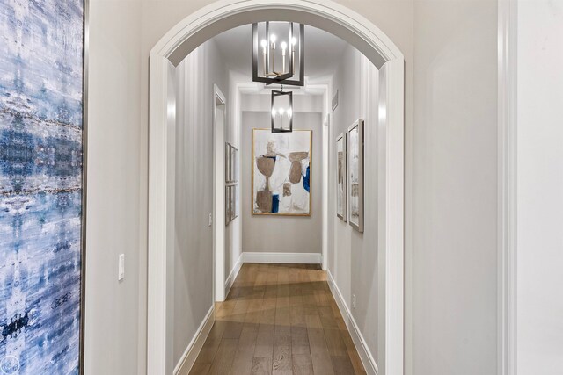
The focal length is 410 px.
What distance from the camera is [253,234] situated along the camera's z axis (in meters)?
7.02

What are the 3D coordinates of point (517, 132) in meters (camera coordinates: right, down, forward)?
(0.62, -0.15, 1.09)

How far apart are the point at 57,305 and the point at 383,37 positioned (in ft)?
5.75

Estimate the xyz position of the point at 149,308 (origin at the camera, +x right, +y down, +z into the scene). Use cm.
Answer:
(-63, 58, 197)

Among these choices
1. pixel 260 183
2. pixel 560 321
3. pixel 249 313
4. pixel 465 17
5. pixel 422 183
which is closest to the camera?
pixel 560 321

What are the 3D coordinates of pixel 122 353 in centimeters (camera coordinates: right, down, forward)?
(-66, 69, 172)

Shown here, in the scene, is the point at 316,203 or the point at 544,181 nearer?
the point at 544,181

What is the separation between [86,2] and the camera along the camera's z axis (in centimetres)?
134

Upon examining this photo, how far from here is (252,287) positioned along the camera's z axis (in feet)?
17.6

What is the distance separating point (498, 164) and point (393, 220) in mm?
863

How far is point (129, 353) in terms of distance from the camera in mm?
1805

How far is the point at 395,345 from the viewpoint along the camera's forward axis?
1.98 meters

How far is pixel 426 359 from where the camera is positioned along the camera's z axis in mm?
1785

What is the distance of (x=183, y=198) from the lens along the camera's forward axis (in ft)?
9.34

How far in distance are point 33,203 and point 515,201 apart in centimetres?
125

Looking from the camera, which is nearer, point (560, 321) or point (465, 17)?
point (560, 321)

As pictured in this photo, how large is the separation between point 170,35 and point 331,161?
372 centimetres

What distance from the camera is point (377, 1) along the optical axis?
6.59ft

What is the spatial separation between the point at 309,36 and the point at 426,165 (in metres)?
2.78

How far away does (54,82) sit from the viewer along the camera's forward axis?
3.76 ft

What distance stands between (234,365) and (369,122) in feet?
6.71

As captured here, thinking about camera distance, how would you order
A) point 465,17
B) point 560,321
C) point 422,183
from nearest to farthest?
point 560,321 < point 465,17 < point 422,183

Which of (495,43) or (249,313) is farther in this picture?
(249,313)
